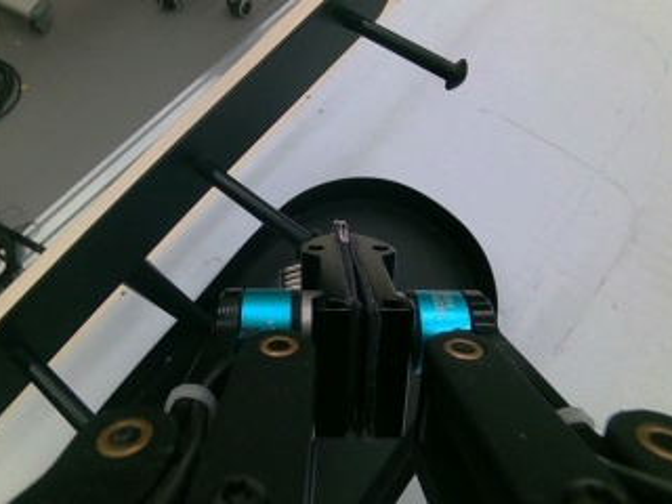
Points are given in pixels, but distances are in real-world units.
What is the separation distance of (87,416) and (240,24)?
1.467m

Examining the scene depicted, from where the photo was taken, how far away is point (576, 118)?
0.347m

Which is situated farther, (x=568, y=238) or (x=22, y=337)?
(x=568, y=238)

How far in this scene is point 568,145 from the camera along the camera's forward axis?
0.339 meters

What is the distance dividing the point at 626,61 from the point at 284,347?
406mm

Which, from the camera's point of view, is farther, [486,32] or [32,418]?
[486,32]

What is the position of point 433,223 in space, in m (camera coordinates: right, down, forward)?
(0.063, -0.019, 0.303)

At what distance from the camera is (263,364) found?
0.220ft

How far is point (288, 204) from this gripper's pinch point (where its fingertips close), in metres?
0.181

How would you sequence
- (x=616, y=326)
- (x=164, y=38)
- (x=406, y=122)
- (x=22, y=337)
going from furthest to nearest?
(x=164, y=38) > (x=406, y=122) > (x=616, y=326) > (x=22, y=337)

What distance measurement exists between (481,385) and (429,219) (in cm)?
24.4

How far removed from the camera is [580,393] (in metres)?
0.283

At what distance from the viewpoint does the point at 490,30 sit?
1.222 ft

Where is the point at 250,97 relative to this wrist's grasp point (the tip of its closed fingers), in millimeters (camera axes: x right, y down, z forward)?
(-24, -50, 11)

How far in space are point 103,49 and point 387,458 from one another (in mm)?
1463

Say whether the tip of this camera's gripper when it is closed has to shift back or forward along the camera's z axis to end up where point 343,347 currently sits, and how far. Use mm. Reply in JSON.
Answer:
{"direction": "back", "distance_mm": 31}

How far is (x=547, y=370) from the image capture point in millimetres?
287

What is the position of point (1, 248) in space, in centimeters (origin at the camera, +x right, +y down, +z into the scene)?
(-84.5, -0.8, 108.0)

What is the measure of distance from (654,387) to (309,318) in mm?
288

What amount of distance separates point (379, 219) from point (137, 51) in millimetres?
1306

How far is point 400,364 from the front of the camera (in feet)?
0.276

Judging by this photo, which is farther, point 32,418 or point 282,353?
point 32,418

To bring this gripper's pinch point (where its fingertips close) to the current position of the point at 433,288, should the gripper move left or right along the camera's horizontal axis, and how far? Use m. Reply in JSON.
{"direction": "right", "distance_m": 0.062}

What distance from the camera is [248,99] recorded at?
4.90 inches

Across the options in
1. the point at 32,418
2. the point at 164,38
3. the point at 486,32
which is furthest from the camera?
the point at 164,38

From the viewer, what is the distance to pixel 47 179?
1.172 meters

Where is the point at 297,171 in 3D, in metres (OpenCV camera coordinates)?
(-0.028, -0.058, 0.326)
